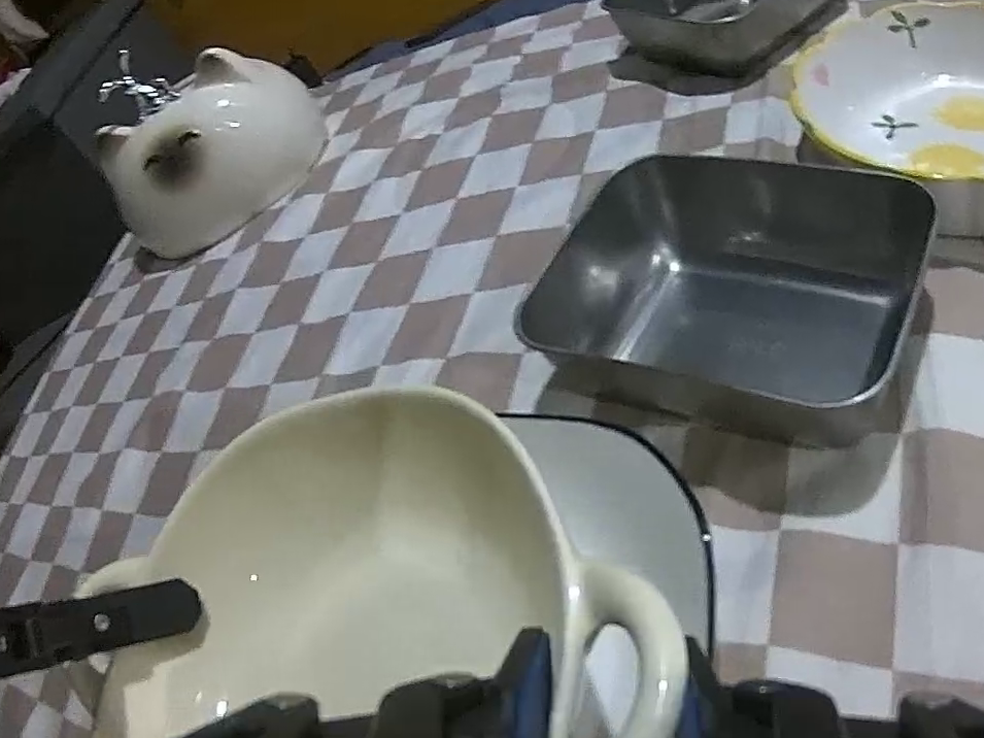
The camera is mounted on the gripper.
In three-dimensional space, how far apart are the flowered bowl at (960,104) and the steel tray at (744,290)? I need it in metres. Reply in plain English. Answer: They're about 0.149 m apart.
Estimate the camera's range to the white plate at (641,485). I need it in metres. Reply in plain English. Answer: 0.217 m, roughly.
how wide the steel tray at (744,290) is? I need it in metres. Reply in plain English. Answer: Around 0.132 m, I'd say.
